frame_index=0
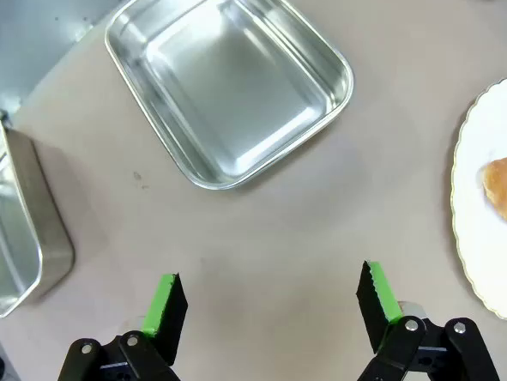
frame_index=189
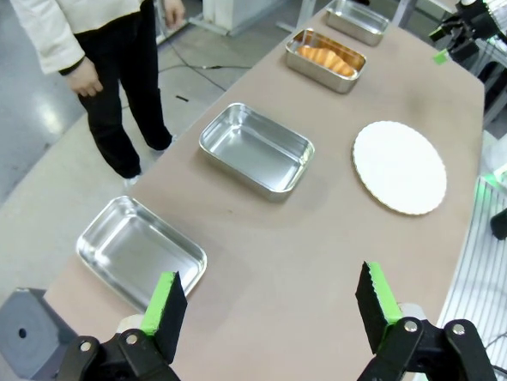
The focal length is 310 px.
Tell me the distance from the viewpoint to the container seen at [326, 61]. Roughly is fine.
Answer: Close to 71 centimetres.
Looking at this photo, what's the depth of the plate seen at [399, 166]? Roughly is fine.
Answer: That's 60 centimetres.
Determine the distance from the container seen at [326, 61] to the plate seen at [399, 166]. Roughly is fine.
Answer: The distance is about 31 centimetres.
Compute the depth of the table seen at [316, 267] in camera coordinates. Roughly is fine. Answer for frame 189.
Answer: 50 centimetres or so.
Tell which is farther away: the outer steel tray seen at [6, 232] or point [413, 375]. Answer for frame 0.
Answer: It would be the outer steel tray seen at [6, 232].
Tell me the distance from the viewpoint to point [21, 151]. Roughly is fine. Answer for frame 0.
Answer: Close to 25 centimetres.
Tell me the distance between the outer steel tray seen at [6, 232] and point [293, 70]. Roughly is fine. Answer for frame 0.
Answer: Looks like 35 centimetres.
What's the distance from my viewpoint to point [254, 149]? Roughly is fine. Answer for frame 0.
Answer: Depth: 24 centimetres.
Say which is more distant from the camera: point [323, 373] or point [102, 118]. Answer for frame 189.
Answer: Farther: point [102, 118]
